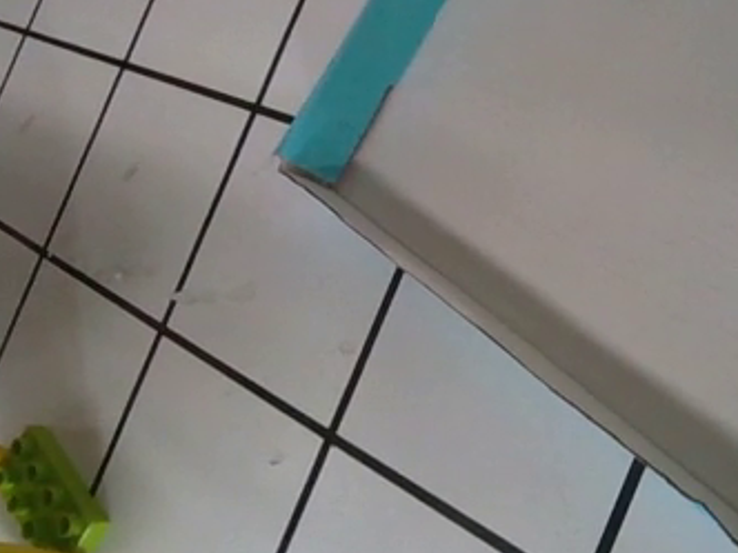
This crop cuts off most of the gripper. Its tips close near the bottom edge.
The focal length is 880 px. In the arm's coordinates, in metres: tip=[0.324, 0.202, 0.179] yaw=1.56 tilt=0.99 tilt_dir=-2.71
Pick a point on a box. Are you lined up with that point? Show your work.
Box: at (696, 198)
Spot straight below the gripper: (733, 550)
Gap right in the picture ≈ 0.004 m
Gap up in the picture ≈ 0.096 m
Picture right, in the arm's axes = (cos(yaw), sin(yaw)) = (cos(1.56), sin(1.56)) = (0.011, 1.000)
Picture up, in the arm's axes = (-sin(yaw), cos(yaw)) = (-1.000, 0.011)
Move = gap right × picture right + gap up × picture up = 0.004 × (0.011, 1.000) + 0.096 × (-1.000, 0.011) = (-0.096, 0.005) m
Target = tip + move = (0.324, 0.202) + (-0.096, 0.005) = (0.228, 0.207) m
Length of the move = √((-0.096)² + 0.005²) = 0.096 m
Lined up (within 0.02 m)? 0.096 ≥ 0.02, so no
